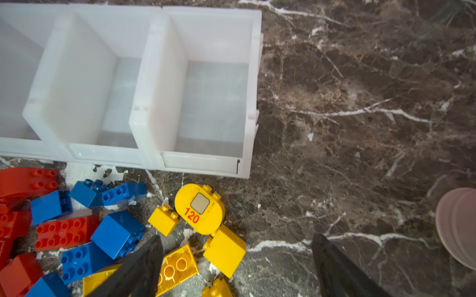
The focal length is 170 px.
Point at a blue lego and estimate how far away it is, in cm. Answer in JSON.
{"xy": [116, 236], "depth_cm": 19.8}
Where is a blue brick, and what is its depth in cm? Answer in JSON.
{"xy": [83, 260], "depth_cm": 18.7}
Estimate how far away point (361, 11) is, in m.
0.285
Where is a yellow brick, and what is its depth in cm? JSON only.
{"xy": [164, 219], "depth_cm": 21.7}
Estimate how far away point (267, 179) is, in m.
0.236
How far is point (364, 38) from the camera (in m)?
0.274
